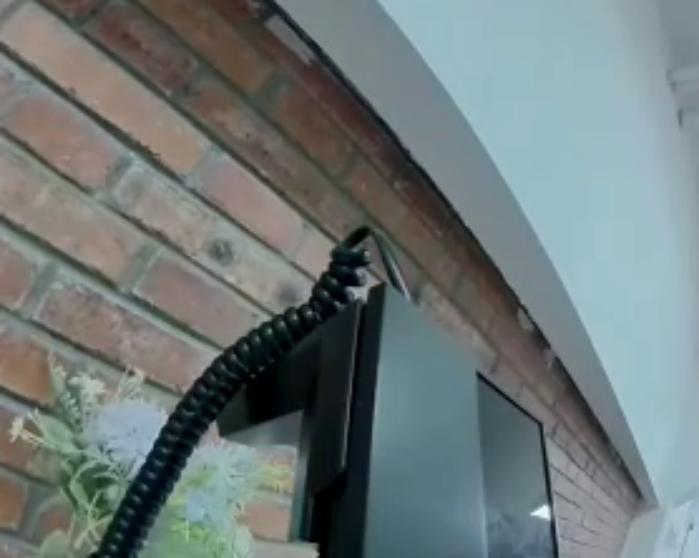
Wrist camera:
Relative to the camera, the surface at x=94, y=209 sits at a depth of 32.0 centimetres.
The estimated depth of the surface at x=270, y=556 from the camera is 37.6 centimetres.
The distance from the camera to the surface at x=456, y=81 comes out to 38.4 centimetres.
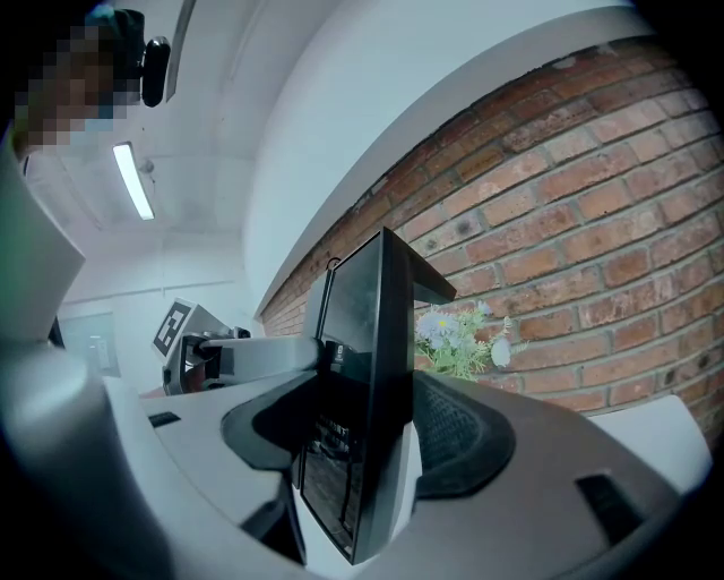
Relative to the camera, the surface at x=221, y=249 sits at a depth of 258.6 centimetres.
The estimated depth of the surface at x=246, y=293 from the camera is 266.6 centimetres.
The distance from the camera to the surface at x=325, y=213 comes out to 53.5 centimetres.
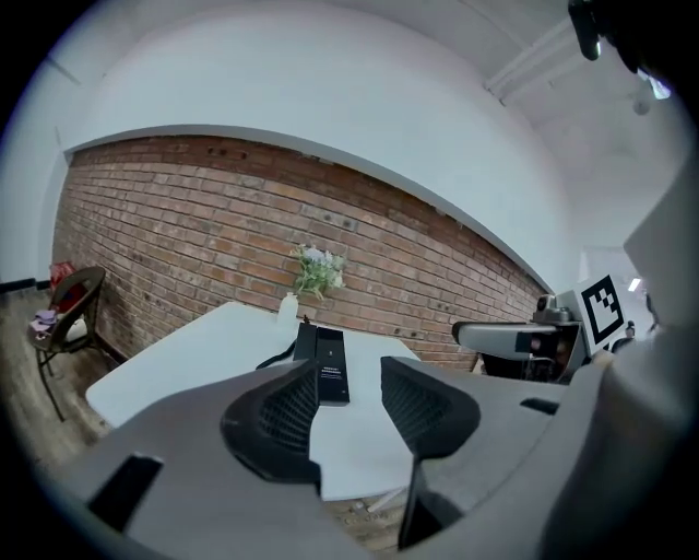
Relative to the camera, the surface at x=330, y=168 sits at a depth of 64.1 centimetres.
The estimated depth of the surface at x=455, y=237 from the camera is 81.3 centimetres.
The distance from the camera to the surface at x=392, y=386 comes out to 8.6 centimetres.
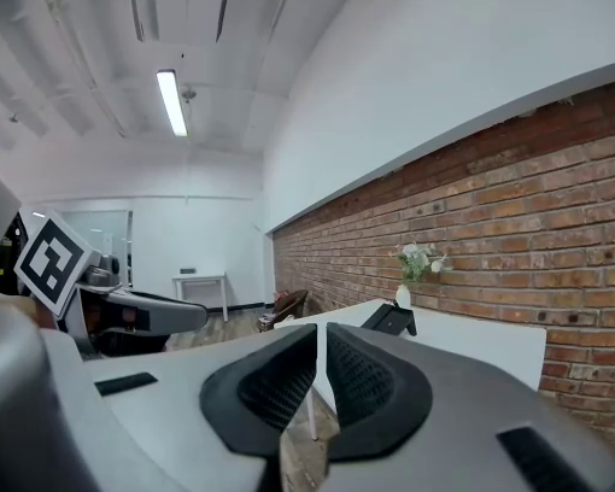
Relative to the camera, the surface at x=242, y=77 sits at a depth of 167.2 centimetres.
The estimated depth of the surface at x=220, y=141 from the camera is 303.5 centimetres.
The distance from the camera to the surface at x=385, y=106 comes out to 68.1 centimetres.
